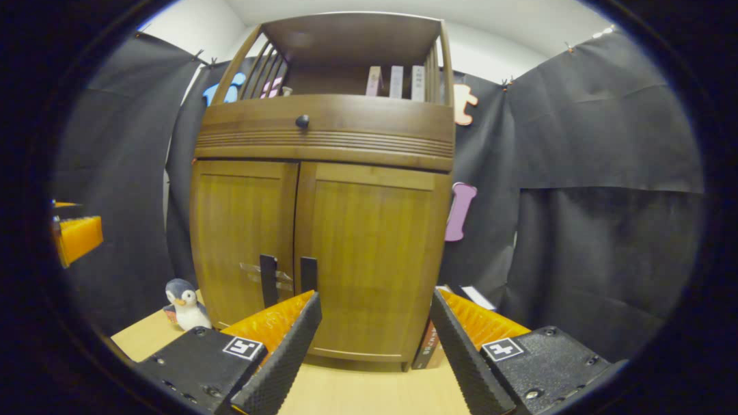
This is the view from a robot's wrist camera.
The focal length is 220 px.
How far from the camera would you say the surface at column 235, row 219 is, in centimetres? 39.0 centimetres
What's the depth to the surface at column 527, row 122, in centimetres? 80.3 centimetres
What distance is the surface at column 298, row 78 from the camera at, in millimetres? 733 millimetres
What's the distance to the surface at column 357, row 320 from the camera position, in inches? 16.0 inches
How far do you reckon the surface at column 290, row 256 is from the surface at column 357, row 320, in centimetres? 20.8 centimetres
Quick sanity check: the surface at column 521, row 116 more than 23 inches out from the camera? yes
